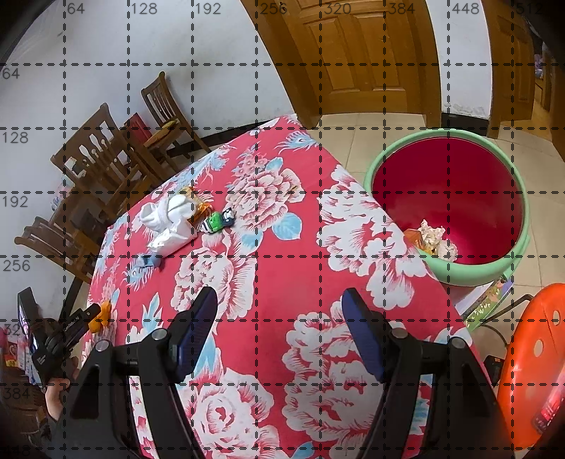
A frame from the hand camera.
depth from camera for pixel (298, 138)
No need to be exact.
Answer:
approx. 34 cm
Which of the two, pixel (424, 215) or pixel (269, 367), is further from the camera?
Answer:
pixel (424, 215)
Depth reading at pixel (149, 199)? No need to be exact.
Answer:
approx. 44 cm
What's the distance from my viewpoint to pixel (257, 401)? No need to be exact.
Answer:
approx. 14 cm
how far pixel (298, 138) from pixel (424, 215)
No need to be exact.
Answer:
approx. 31 cm
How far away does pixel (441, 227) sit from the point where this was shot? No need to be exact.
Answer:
approx. 37 cm
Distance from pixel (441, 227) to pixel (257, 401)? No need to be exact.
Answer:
approx. 46 cm
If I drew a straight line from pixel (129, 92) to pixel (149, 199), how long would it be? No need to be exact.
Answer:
approx. 213 cm
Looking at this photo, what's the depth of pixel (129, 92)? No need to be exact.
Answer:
approx. 146 cm
